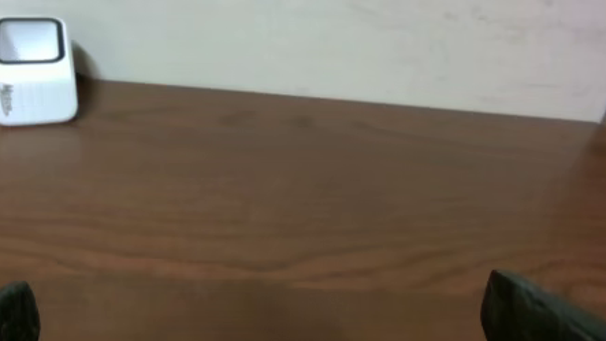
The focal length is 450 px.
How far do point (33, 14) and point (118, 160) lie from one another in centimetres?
26.0

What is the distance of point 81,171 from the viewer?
392 millimetres

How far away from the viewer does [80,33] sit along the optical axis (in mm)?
528

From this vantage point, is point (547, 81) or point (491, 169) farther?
point (547, 81)

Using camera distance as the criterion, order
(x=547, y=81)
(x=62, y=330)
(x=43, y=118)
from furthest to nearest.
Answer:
(x=547, y=81) → (x=43, y=118) → (x=62, y=330)

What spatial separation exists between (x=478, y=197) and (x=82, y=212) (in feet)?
1.21

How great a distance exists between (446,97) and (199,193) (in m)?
0.40

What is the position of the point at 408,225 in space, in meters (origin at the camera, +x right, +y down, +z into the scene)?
(0.091, 0.048, 0.405)

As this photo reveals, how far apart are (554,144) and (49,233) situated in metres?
0.59

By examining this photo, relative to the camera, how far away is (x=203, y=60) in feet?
1.86

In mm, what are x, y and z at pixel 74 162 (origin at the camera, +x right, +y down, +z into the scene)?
(-219, -8, 402)

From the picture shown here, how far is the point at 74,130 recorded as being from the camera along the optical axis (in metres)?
0.45

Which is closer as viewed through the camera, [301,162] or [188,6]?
[301,162]

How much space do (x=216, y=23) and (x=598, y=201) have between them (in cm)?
46.5

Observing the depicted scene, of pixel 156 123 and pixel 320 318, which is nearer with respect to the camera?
pixel 320 318

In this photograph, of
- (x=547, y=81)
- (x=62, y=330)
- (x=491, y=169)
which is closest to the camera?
(x=62, y=330)

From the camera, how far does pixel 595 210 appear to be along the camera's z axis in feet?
1.57

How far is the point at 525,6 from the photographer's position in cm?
57.5

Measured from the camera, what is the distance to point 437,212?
0.43 m

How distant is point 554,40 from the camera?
1.985ft

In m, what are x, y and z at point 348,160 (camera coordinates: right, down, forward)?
(0.047, -0.011, 0.482)

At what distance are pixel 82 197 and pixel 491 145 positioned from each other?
0.47 m

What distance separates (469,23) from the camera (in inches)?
22.84
